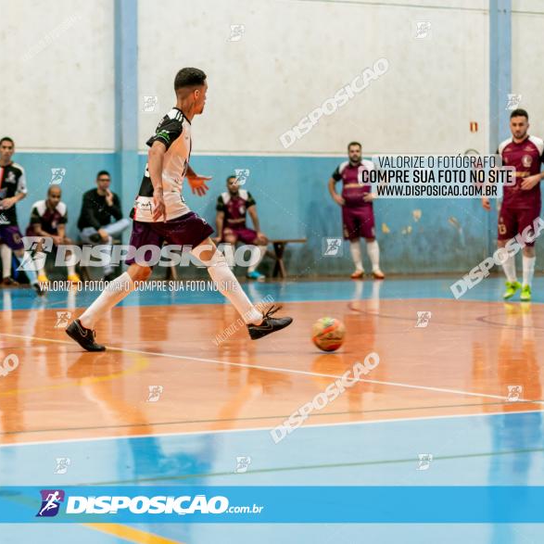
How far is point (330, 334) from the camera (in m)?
10.492
